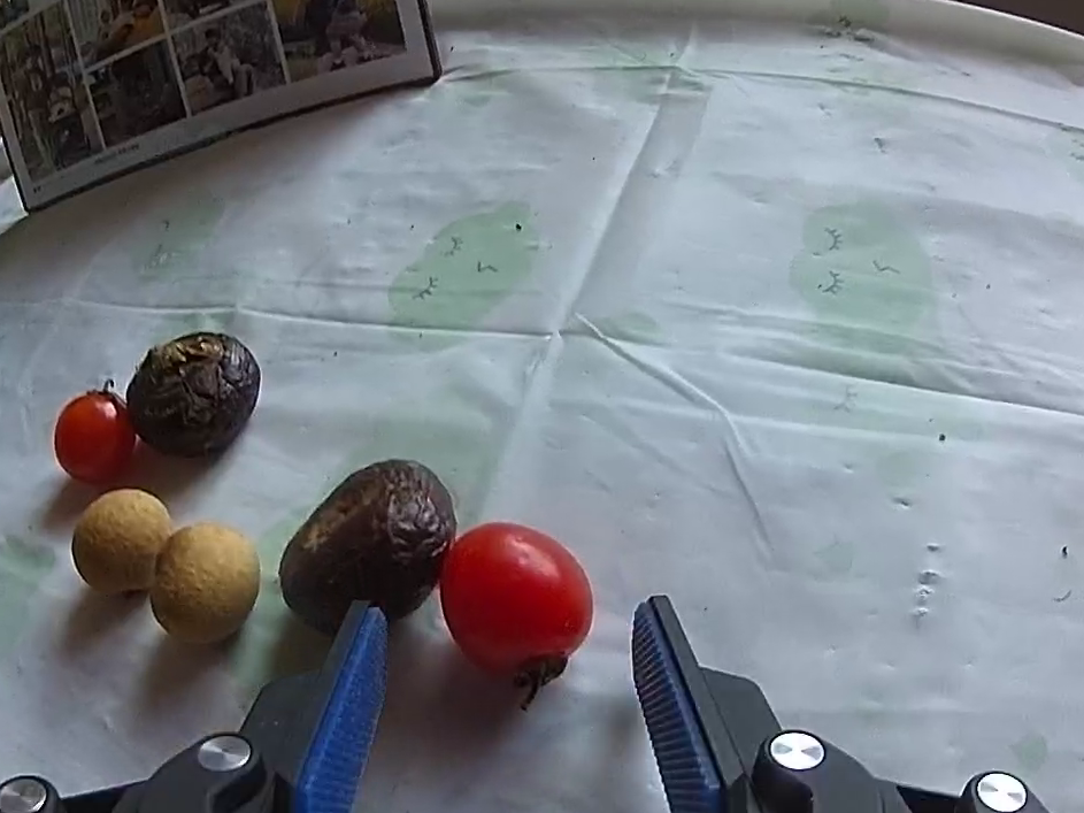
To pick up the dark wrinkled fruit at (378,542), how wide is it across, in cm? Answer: about 3.9 centimetres
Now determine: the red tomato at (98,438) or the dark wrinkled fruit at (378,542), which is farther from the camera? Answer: the red tomato
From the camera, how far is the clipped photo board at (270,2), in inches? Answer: about 12.4 inches
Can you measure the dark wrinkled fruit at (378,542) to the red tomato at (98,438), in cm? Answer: about 11.0 centimetres
